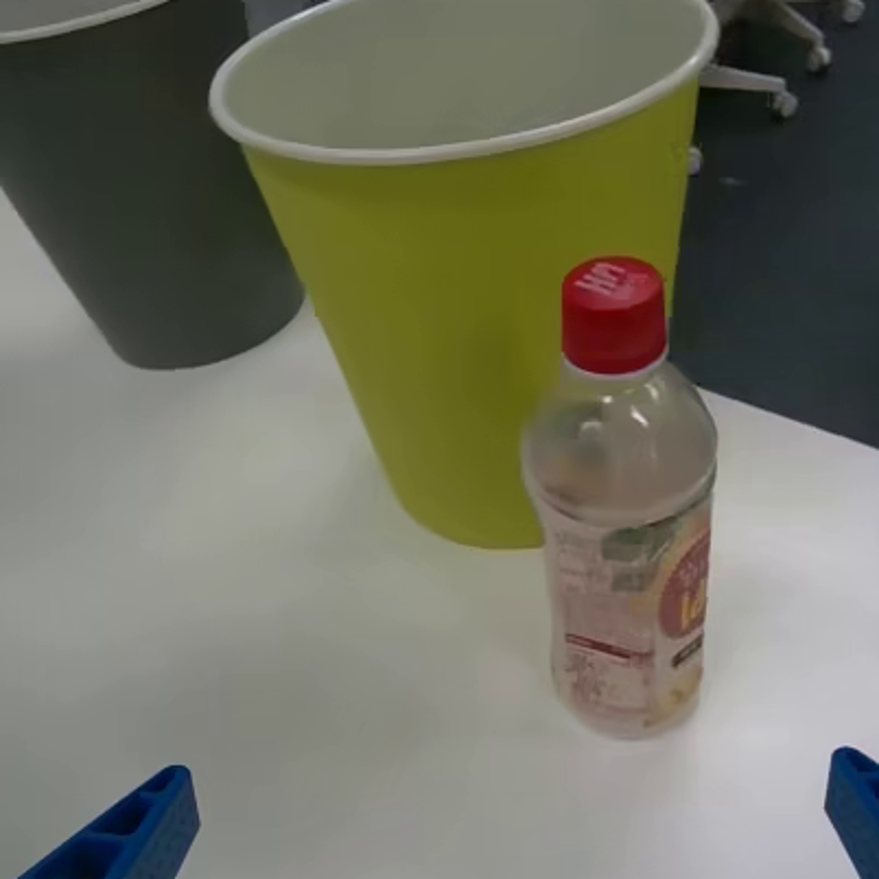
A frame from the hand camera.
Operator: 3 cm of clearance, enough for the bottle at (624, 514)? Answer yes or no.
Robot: No
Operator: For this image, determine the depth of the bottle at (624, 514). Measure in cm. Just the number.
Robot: 27.7
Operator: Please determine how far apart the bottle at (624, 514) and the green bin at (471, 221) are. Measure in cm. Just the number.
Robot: 12.0
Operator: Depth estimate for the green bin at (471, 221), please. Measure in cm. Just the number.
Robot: 30.6
